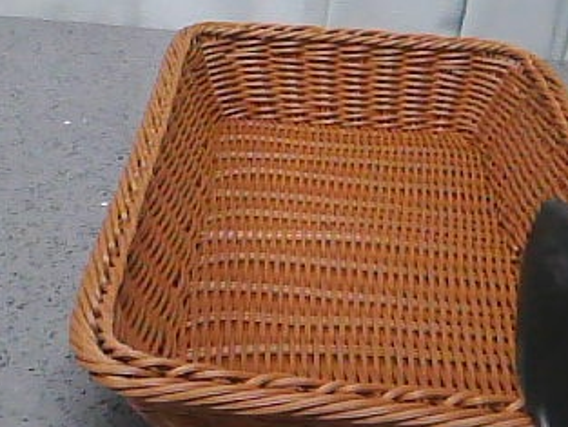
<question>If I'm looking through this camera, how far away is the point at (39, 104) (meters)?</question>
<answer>roughly 0.613 m</answer>
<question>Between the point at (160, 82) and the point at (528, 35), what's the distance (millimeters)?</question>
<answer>roughly 386 mm</answer>
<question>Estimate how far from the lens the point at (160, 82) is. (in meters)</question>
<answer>roughly 0.507 m</answer>
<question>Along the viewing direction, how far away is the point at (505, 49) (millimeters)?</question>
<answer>roughly 585 mm</answer>
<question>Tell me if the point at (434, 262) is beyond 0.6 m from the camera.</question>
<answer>nope</answer>
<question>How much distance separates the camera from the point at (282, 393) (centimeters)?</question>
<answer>roughly 30.7 cm</answer>
